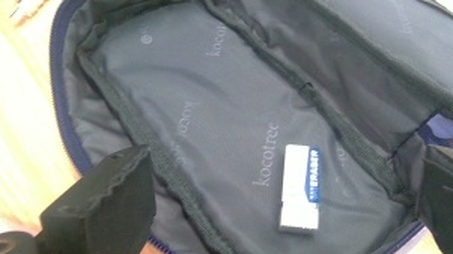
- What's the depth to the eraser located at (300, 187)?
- 0.158 m.
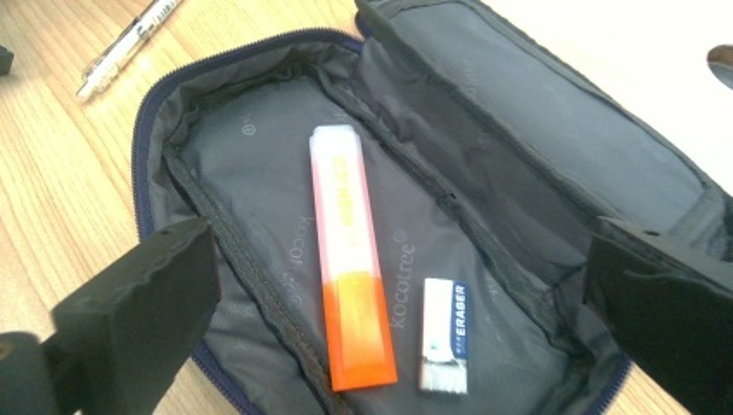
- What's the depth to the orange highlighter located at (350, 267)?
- 0.153 m.
